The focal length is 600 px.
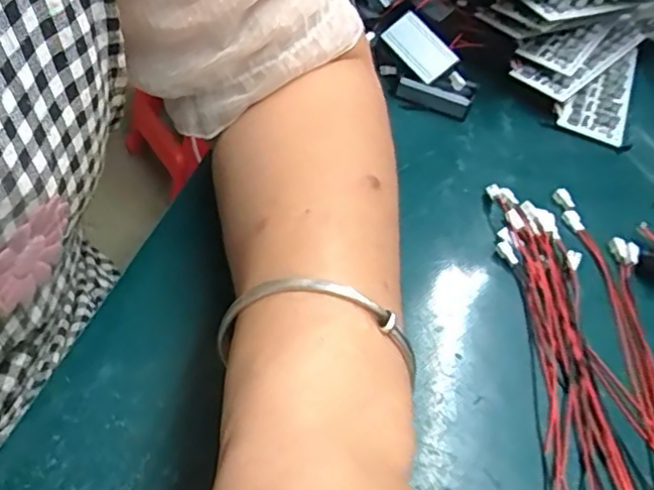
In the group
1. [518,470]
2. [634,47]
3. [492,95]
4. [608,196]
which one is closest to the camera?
[518,470]

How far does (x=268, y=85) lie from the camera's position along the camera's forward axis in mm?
260

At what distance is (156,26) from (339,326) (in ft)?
0.452

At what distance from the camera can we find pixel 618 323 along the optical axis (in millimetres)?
316

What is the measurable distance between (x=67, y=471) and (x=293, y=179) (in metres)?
0.134

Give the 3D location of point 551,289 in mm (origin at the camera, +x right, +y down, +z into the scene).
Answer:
(107, 21, 320)

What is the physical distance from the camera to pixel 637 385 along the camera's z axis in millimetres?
291

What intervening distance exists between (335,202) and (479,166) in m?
0.191

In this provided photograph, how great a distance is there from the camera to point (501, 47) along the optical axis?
454 mm

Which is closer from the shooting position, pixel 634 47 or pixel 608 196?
pixel 608 196

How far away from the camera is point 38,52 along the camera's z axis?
163mm

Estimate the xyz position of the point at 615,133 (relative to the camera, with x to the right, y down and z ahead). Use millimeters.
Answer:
(190, -76, 439)

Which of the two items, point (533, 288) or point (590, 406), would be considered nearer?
point (590, 406)

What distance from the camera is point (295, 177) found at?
0.231 metres

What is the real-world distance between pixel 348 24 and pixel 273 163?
0.084 metres

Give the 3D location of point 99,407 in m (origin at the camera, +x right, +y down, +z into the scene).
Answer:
(-0.089, 0.064, 0.230)

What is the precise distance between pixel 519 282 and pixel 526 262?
0.042 feet

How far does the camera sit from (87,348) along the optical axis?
9.68 inches

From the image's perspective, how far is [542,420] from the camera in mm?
270

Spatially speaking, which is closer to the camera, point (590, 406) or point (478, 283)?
point (590, 406)

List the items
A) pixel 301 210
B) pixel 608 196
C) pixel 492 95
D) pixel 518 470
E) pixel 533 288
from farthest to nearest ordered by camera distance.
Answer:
pixel 492 95
pixel 608 196
pixel 533 288
pixel 518 470
pixel 301 210

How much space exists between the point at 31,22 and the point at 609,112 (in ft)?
1.335

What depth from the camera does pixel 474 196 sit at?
0.368m
